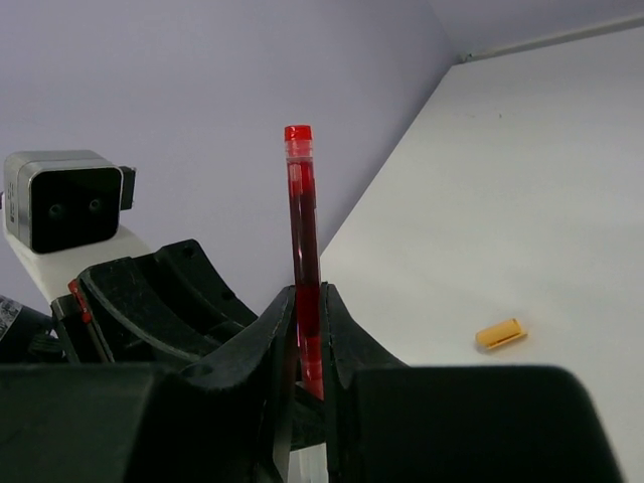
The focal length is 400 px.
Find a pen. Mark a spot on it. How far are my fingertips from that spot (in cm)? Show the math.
Where the fingertips would meet: at (310, 295), depth ≈ 14.9 cm
Pen: at (298, 138), depth ≈ 14.3 cm
Ahead = object depth - fingertip depth = 14.3 - 14.9 = -0.6 cm
Right of the fingertips ≈ -0.4 cm
Down from the fingertips ≈ -5.7 cm
Straight-line distance = √(ahead² + right² + down²) = √((-0.6)² + (-0.4)² + (-5.7)²) = 5.7 cm
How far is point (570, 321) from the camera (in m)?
0.347
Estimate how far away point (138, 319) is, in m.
0.160
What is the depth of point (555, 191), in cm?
43.3
